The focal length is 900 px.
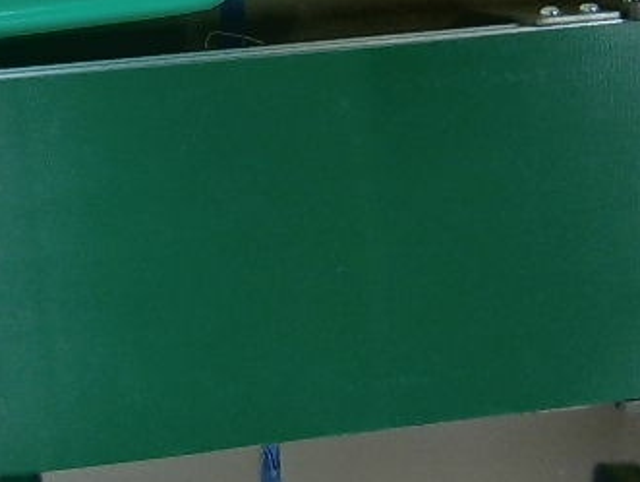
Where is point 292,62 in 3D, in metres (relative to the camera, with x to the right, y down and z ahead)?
(-0.009, -0.061, 0.307)

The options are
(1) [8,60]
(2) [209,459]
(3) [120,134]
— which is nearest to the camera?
(3) [120,134]

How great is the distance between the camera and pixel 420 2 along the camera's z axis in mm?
377

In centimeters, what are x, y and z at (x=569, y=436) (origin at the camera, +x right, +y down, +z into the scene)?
(12.0, 9.4, 45.8)

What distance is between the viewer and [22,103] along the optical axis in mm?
295

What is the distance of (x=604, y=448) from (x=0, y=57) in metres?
0.338

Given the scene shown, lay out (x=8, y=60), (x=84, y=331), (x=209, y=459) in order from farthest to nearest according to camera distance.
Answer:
(x=209, y=459) > (x=8, y=60) > (x=84, y=331)

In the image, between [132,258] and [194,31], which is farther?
[194,31]

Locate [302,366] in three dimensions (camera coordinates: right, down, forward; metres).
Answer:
(-0.007, 0.047, 0.344)

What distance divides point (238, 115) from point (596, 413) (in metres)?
0.252

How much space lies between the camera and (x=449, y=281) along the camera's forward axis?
13.51 inches

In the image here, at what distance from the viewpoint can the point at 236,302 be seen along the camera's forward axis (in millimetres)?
332

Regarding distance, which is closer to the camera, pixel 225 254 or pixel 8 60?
pixel 225 254

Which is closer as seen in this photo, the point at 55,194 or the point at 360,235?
the point at 55,194

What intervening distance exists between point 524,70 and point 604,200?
0.059m

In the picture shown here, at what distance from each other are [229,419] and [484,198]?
12.6 cm

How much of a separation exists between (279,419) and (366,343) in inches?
1.73

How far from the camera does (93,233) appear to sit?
0.314 meters

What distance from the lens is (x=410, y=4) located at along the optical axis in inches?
14.83

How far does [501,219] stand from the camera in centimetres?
33.9

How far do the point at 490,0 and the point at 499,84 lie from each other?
7.5cm

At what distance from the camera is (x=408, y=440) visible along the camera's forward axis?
0.443m

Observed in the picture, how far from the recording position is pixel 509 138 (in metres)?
0.330
